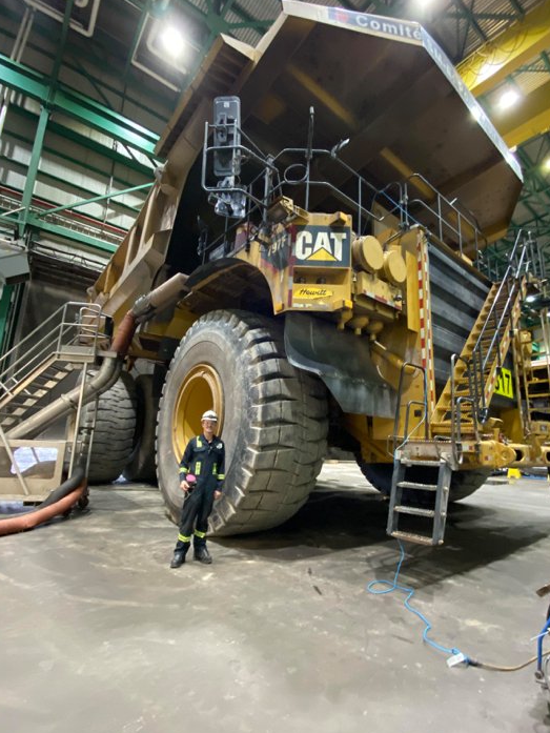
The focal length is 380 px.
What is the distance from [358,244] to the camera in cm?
304

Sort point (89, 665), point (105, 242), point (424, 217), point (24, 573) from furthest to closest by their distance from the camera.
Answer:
point (105, 242)
point (424, 217)
point (24, 573)
point (89, 665)

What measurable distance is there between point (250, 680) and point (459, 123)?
4956 mm

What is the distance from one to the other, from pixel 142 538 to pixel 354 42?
15.2 feet

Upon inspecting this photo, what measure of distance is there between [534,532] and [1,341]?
43.6ft

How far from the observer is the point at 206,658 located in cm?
153

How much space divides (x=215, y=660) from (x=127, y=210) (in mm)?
17136

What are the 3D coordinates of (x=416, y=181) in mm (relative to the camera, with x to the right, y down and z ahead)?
(1755, -2288, 4839)

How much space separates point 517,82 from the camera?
9.83 m

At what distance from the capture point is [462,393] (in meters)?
3.46

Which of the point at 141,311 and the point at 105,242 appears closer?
the point at 141,311

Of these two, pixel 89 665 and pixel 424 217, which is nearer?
pixel 89 665

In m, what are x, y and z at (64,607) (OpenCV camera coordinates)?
(-1.09, 1.24, 1.94)

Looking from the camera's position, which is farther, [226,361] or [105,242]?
[105,242]

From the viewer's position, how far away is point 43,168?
45.7 feet

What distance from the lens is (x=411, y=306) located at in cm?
334

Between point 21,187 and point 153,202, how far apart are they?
38.3ft

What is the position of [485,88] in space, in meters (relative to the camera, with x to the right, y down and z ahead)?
(4.18, -5.51, 7.83)

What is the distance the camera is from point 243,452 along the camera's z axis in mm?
2934

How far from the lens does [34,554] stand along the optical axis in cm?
276

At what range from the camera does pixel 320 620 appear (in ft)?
6.19

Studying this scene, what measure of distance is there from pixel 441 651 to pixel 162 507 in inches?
148

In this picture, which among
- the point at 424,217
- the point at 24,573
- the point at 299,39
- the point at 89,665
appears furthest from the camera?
the point at 424,217
